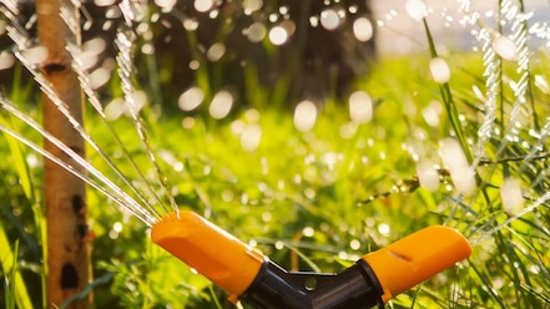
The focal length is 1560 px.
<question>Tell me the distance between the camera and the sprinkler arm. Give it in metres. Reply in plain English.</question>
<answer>In camera coordinates, the sprinkler arm has a depth of 0.592 m.</answer>
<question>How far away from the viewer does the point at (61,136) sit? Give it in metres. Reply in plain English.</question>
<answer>The point at (61,136) is at a depth of 0.747 m.</answer>
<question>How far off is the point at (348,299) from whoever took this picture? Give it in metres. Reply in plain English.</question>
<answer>Measured from the camera, the point at (348,299) is 0.578 m away.</answer>
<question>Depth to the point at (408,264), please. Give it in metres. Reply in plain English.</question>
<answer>From the viewpoint of this photo, the point at (408,264) is 0.582 m away.</answer>
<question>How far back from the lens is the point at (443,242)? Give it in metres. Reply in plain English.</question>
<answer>The camera is separated from the point at (443,242) by 0.584 m.</answer>
